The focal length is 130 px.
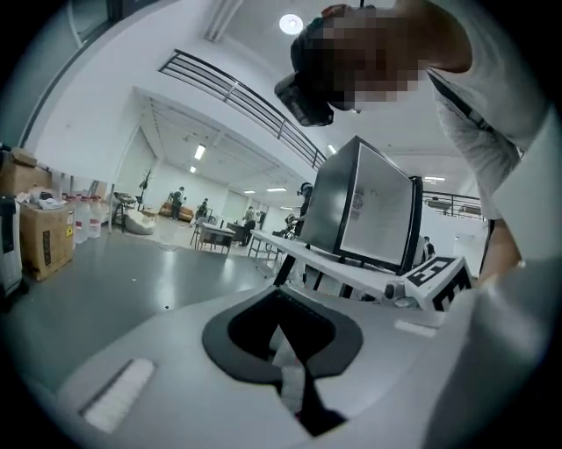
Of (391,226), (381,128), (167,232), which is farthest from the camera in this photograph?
(381,128)

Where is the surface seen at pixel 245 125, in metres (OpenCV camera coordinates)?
(-0.674, -2.007, 2.414)

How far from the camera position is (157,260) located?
135.4cm

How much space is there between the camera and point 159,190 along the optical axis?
16.698 feet

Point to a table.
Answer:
[317, 256]

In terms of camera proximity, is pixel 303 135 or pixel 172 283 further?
pixel 303 135

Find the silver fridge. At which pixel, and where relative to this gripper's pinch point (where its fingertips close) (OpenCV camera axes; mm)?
[366, 210], offset (499, -110, 553)

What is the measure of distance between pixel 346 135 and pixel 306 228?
6739 millimetres

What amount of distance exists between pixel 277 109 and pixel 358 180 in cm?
368.8

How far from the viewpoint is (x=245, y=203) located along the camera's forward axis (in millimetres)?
7776

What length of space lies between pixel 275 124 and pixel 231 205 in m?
5.22

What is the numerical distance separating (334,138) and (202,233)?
21.483 ft

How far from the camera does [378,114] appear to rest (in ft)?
11.32

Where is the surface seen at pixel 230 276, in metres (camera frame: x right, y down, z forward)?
(-0.660, 0.805, 1.722)

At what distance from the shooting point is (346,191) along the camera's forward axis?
16.63 inches

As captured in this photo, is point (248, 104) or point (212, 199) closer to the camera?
point (248, 104)

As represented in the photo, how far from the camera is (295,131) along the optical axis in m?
3.54

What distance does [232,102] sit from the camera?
2.27 m

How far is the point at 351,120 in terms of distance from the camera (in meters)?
4.29
